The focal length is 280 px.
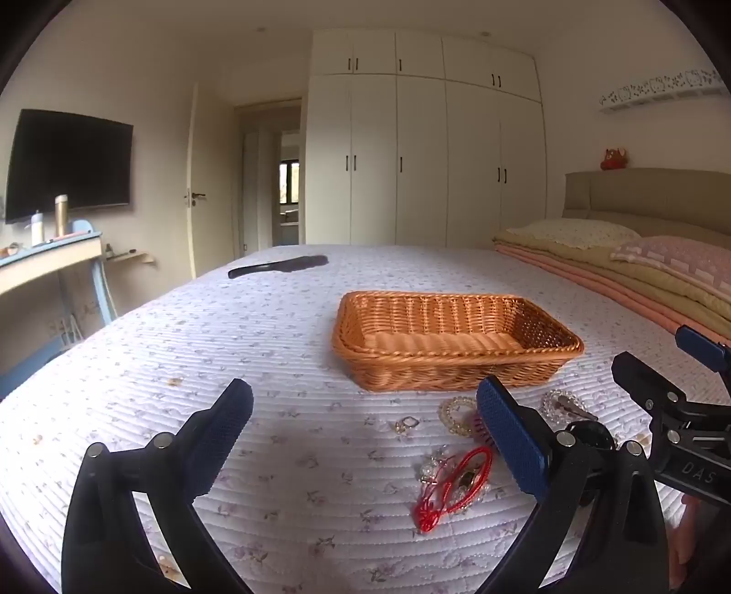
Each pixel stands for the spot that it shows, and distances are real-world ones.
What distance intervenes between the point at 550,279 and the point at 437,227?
4.528ft

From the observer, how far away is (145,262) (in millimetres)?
1513

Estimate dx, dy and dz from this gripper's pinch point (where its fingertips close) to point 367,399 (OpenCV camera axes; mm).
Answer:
(3, 64, 143)

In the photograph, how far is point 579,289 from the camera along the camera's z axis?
74.5 centimetres

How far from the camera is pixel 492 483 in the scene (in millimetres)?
163

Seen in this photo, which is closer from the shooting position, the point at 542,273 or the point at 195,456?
the point at 195,456

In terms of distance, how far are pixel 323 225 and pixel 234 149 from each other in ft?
5.097

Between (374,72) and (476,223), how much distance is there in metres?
1.530

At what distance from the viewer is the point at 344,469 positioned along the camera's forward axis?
7.29 inches

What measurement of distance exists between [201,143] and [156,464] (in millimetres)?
2660

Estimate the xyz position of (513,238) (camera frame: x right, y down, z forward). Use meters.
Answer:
(0.814, -0.347, 1.356)

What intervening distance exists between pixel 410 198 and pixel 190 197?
5.871 feet

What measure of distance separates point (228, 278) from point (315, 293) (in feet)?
1.032

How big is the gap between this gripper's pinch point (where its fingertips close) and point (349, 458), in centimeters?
11.1

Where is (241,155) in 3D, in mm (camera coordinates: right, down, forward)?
(-1774, -2126, 3383)

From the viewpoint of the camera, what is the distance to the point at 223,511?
0.434 feet

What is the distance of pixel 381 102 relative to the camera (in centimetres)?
181.6

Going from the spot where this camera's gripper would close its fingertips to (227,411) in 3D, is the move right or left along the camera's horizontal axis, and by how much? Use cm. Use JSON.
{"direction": "left", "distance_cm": 4.8}

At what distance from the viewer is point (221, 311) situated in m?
0.492

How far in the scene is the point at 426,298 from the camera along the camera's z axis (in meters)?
0.412

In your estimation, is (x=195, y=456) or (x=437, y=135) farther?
(x=437, y=135)

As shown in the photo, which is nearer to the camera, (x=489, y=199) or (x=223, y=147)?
(x=489, y=199)

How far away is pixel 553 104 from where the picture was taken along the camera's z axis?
157.0 cm

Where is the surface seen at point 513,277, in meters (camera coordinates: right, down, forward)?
(0.505, -0.084, 0.858)

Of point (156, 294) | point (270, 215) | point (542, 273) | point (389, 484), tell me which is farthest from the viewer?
point (270, 215)

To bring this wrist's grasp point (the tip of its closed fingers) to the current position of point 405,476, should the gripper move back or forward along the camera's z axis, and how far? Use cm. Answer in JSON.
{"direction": "forward", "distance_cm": 4.8}

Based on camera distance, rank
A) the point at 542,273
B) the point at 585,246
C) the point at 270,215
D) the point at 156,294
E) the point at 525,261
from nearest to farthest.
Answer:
the point at 585,246, the point at 542,273, the point at 525,261, the point at 156,294, the point at 270,215
